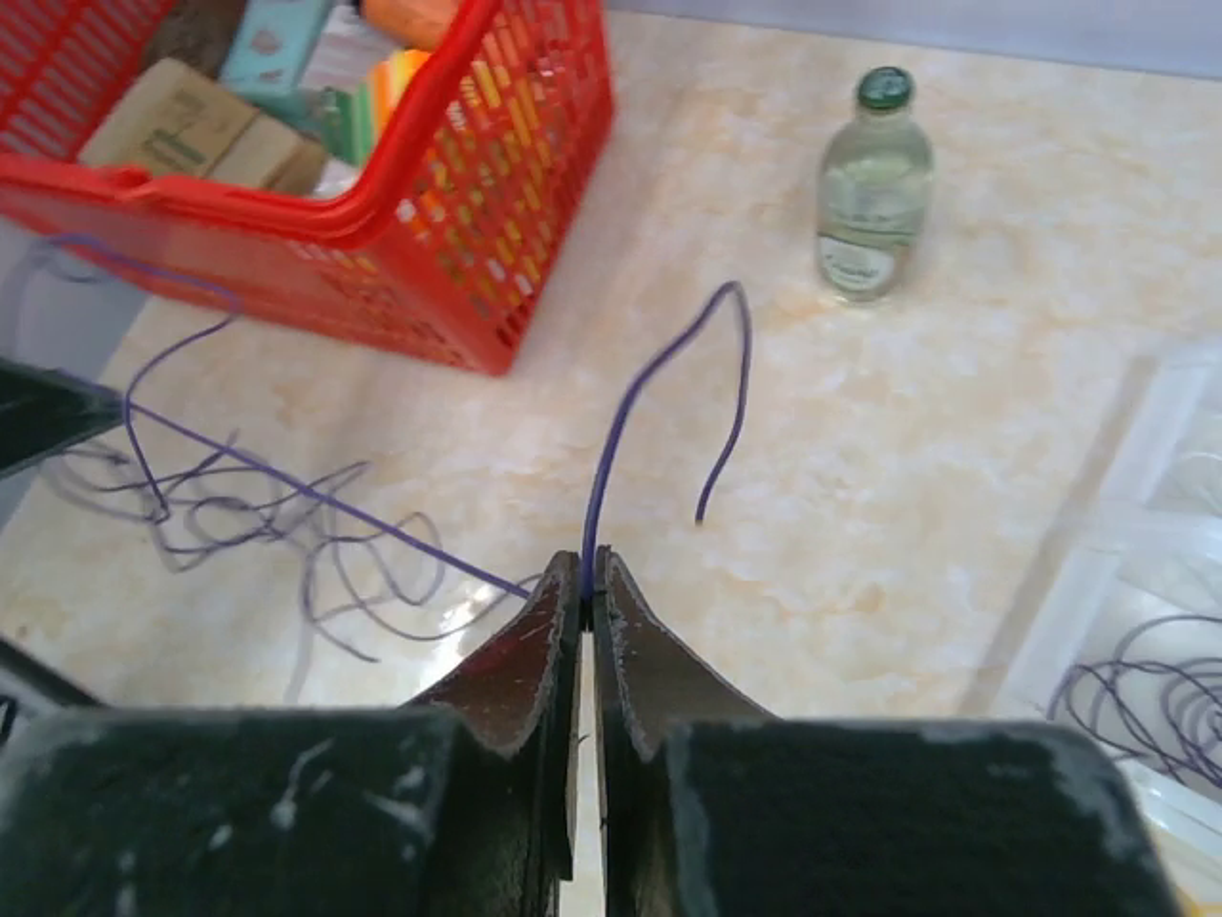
How wide is the bottle at x=875, y=172 where the fingers would close on it?
2.4 in
What is the depth value of the white divided tray?
16.2 in
Estimate depth: the red basket.
16.0 in
Distance, the red basket at x=430, y=258 to the white divided tray at x=1127, y=591?
16.8 in
Could you estimate how far the bottle at x=875, y=172 is from the camera?
16.1 in
